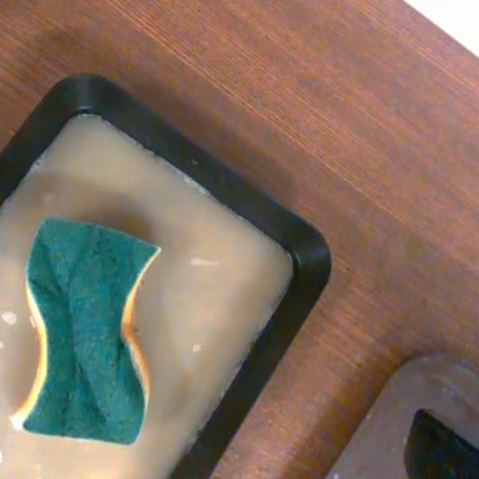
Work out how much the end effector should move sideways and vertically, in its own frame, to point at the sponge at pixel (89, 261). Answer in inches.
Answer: 1.7 in to the left and 1.5 in down
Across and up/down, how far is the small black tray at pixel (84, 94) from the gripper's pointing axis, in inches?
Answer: 2.0 in to the left and 1.6 in up
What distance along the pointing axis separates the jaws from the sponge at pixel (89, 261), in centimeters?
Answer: 16.5 cm
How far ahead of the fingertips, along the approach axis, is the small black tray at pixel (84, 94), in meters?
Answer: 0.223 m
